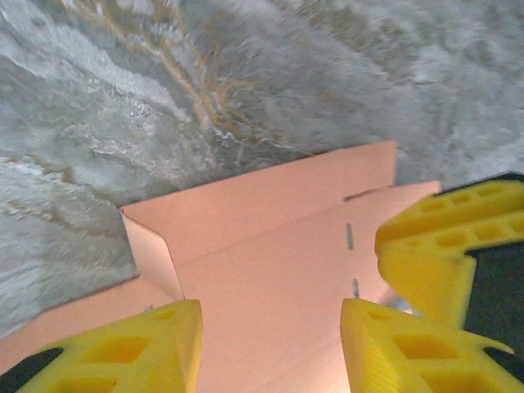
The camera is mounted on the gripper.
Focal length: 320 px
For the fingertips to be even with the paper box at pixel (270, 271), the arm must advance 0.097m.
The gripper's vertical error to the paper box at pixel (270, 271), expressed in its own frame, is 0.060m down.
